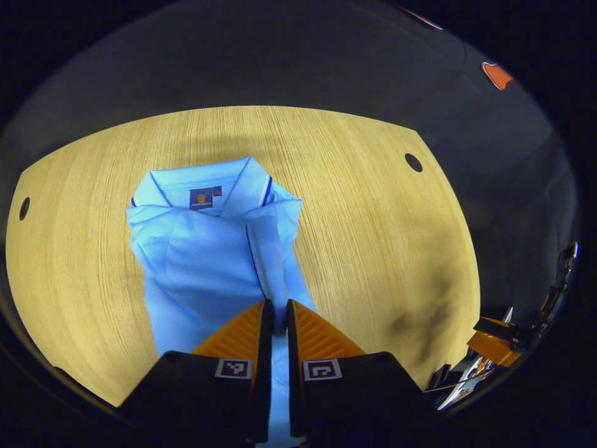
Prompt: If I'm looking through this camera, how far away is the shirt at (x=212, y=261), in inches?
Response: Around 7 in.

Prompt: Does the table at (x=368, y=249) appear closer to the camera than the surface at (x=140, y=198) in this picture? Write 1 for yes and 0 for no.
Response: 0

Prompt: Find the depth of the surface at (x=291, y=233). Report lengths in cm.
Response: Maybe 22 cm.

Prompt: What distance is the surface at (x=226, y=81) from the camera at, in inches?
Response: Estimated at 9 in.

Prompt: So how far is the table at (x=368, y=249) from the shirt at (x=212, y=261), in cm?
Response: roughly 19 cm

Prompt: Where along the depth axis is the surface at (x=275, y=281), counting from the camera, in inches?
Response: That's 7 in.

